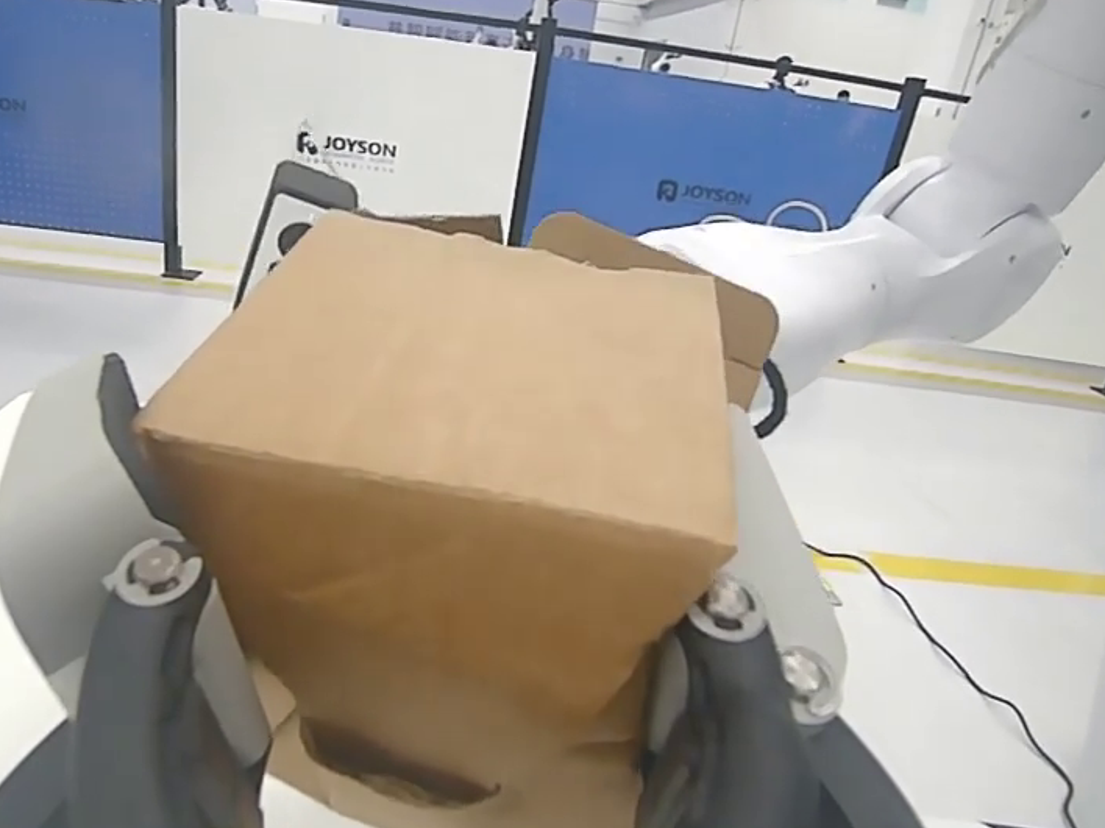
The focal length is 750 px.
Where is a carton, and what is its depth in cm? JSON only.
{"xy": [444, 467], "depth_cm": 8.9}
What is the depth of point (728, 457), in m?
0.09
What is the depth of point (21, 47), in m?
2.85
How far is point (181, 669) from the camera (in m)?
0.08
